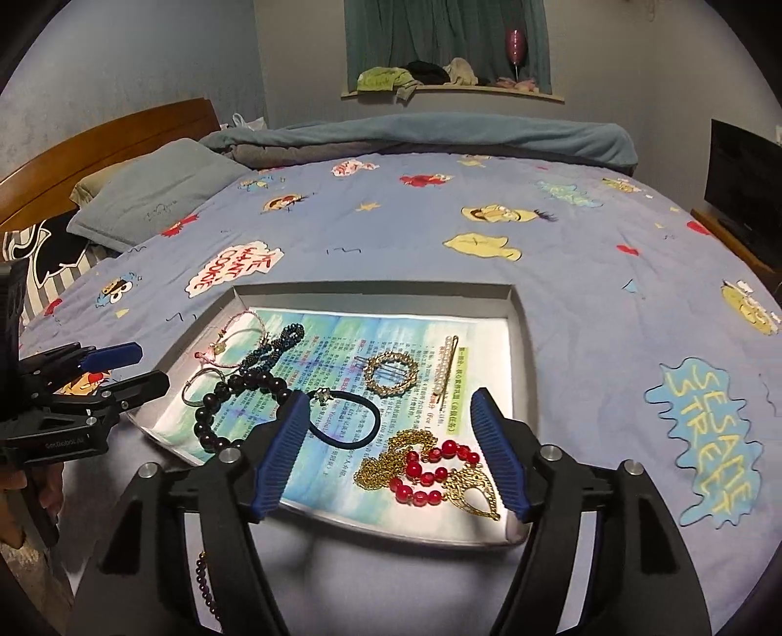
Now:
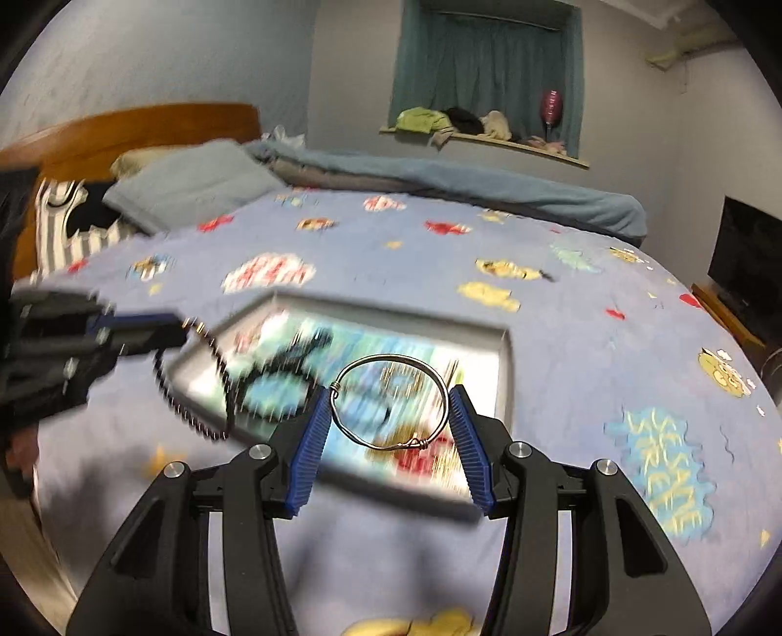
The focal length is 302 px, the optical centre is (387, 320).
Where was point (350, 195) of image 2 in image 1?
[317, 165]
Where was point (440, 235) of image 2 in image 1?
[418, 188]
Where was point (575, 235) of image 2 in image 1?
[564, 169]
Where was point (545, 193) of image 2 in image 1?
[524, 129]
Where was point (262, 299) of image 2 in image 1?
[224, 298]
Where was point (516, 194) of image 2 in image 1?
[494, 135]
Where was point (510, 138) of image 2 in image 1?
[477, 83]
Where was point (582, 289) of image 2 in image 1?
[585, 226]
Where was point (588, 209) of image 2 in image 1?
[572, 141]
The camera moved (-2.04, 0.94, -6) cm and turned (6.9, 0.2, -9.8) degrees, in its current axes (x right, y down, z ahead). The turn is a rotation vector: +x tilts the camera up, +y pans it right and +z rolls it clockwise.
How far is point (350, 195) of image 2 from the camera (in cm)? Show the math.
Same point in image 1: (317, 165)
Lens distortion: too large to triangulate
Estimated depth ≈ 104.6 cm
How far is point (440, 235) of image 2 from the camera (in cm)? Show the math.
Same point in image 1: (418, 188)
Lens distortion: too large to triangulate
Estimated depth ≈ 69.2 cm
